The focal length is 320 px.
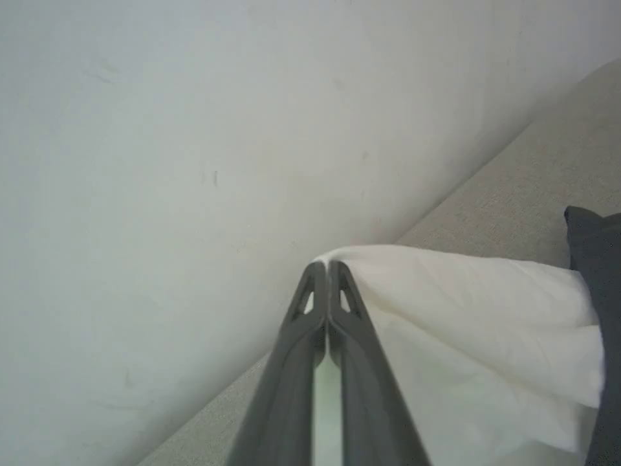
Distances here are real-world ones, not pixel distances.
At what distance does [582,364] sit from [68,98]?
338 millimetres

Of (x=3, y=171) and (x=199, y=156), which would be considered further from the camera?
(x=199, y=156)

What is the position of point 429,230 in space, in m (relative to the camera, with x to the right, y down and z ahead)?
(0.120, -0.002, 0.314)

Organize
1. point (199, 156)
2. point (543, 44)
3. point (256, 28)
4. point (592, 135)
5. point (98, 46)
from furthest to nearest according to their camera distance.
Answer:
point (543, 44), point (592, 135), point (199, 156), point (256, 28), point (98, 46)

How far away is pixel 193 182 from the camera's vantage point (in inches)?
10.76

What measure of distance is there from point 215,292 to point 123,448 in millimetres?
250

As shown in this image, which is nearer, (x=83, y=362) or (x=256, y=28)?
(x=256, y=28)

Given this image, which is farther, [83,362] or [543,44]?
[543,44]

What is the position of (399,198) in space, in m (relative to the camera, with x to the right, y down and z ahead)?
(0.124, -0.048, 0.436)

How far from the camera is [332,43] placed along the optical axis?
0.266 m

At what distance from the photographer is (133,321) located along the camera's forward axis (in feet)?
1.044

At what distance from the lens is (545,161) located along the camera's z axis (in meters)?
0.310

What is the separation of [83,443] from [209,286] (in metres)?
0.238

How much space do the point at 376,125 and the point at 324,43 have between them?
0.357 feet

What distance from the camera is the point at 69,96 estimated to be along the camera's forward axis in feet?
0.659

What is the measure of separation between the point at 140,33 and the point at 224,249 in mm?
192

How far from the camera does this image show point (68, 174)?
0.737ft

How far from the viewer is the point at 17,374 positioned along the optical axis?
0.933ft

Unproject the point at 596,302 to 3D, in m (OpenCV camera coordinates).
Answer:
(0.169, 0.042, 0.171)

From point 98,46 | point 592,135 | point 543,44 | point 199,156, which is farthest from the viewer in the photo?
point 543,44

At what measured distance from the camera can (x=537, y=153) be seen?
32.6 cm

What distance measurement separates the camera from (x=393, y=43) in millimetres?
297

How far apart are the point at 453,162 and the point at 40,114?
461mm
